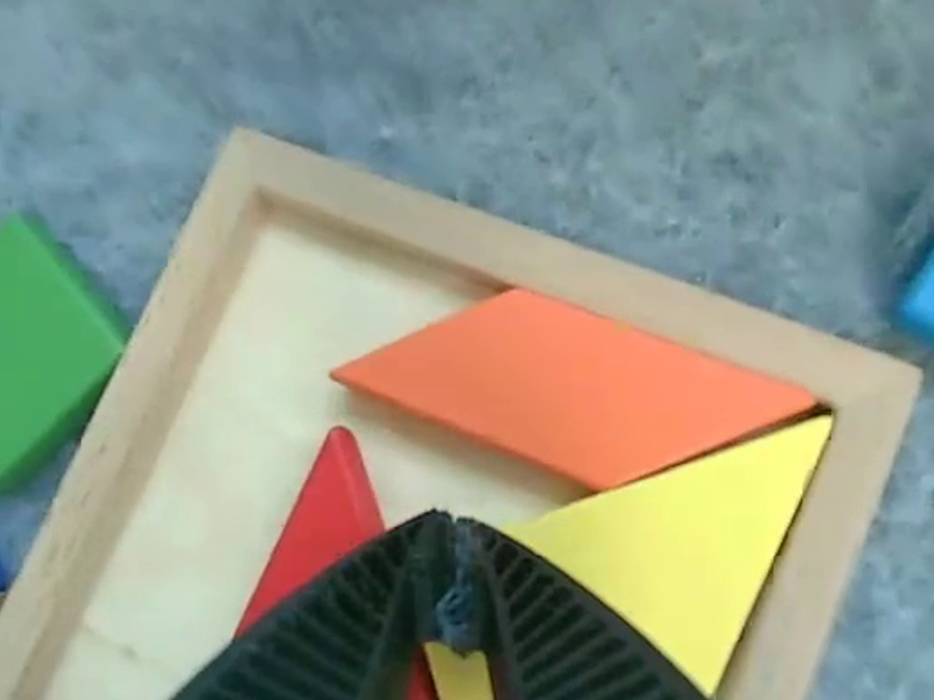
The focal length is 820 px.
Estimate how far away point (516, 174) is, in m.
0.161
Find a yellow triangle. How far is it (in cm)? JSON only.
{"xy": [702, 545], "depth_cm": 13.5}
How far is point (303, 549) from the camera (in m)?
0.145
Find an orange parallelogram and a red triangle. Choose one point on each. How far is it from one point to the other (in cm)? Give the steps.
Orange parallelogram: pixel (576, 390), depth ≈ 14.3 cm
Red triangle: pixel (329, 527), depth ≈ 14.4 cm
Offset in the image plane ≈ 5.0 cm
Depth offset = 14.4 − 14.3 = 0.1 cm
Straight-line distance = √(offset in the image plane² + depth offset²) = √(5.0² + 0.1²) = 5.0 cm
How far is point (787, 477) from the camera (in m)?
0.135
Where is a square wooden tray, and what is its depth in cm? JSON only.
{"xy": [141, 401], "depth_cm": 16.0}
